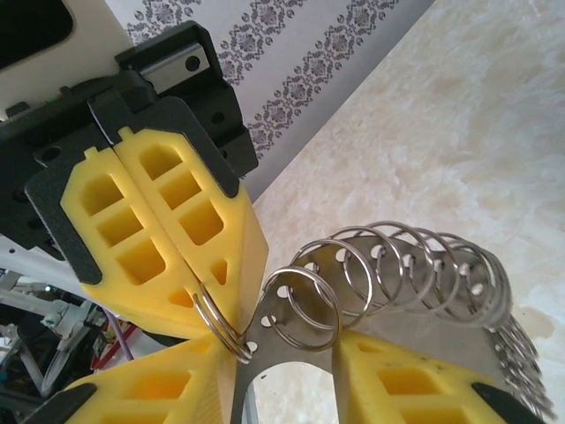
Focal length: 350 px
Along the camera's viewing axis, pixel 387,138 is 49.8cm out.
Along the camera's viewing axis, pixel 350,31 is 66.2cm out.
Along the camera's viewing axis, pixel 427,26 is 58.6cm out.
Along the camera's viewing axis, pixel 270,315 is 9.7cm out.
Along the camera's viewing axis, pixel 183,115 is 10.7cm out.
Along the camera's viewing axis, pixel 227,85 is 14.5cm out.
